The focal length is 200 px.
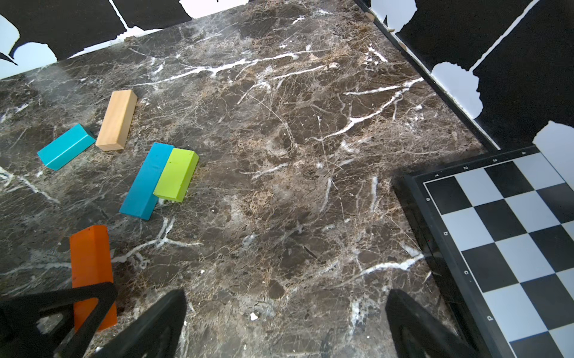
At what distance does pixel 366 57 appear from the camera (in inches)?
12.60

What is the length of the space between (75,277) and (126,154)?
5.92 inches

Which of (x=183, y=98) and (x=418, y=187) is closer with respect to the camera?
(x=418, y=187)

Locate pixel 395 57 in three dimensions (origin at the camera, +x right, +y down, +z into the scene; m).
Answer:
(0.175, -0.185, 0.316)

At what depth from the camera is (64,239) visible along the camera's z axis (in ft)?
0.77

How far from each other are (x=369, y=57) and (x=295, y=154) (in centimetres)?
20.2

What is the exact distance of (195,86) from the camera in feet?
1.04

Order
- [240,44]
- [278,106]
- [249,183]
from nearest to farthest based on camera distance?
1. [249,183]
2. [278,106]
3. [240,44]

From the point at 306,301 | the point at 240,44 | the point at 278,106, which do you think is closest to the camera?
the point at 306,301

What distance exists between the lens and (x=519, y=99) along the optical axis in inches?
10.19

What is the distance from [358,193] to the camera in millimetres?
236

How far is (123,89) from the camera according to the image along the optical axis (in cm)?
32.5

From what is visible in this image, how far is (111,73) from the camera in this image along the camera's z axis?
0.34m

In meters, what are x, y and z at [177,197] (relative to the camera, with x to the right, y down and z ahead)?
(-0.124, 0.014, 0.235)

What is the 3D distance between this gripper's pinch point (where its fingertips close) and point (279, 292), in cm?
11.9

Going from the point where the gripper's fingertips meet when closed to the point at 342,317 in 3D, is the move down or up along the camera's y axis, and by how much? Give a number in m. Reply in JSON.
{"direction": "down", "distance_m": 0.067}

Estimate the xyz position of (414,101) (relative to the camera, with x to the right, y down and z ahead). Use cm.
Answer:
(18.2, -10.8, 28.2)

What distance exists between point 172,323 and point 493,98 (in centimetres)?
43.1

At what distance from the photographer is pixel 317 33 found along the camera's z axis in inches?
13.76

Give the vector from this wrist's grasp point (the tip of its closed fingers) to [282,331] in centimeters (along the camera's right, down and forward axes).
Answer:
(-0.2, 7.9, 9.4)

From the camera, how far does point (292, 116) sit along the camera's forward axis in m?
0.28

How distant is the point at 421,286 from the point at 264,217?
6.73 inches

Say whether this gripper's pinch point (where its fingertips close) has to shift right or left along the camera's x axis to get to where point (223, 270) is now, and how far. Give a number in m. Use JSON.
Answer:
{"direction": "left", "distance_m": 0.065}

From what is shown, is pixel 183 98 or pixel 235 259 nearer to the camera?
pixel 235 259

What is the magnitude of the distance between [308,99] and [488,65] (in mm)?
249

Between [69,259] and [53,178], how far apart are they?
0.384ft

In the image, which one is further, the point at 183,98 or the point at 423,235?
the point at 183,98
